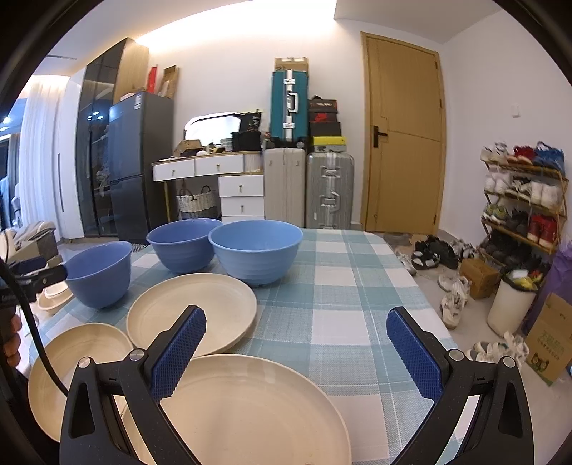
- Give the pixel coordinates of a dark fridge. If it isn't there, say 'can't see it'.
- x=139, y=161
- hey which is further back, the table at x=343, y=293 or the surface at x=193, y=411
If it isn't there, say 'can't see it'.
- The table at x=343, y=293
- Given 2.9 metres, is the tan door nearer the camera than that? If it isn't there, say 'can't see it'.
- Yes
- depth from camera for the white dresser
Report lengths in meters. If it isn't there, say 'can't see it'.
- 1.65 metres
- Is the surface at x=141, y=282 farther from the camera than the surface at x=213, y=203, or is it the other way around?
- The surface at x=213, y=203
